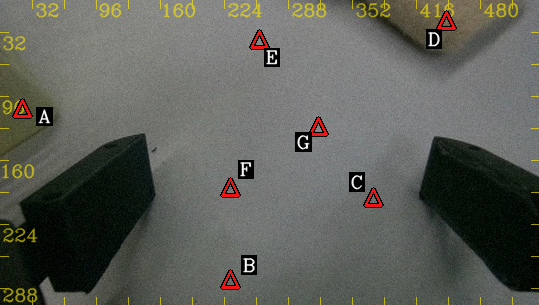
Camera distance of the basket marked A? Roughly 9.4 cm.
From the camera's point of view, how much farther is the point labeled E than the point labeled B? 4.2 cm, approximately.
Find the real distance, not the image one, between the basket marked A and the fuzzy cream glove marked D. Estimated: 16.5 cm.
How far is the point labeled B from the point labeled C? About 5.5 cm.
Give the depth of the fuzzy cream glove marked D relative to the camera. The depth is 11.5 cm.
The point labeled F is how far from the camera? Looks like 9.8 cm.
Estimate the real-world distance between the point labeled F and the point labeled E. About 7.1 cm, straight-line.
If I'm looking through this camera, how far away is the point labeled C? It's roughly 9.7 cm from the lens.
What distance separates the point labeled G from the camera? Maybe 10.9 cm.
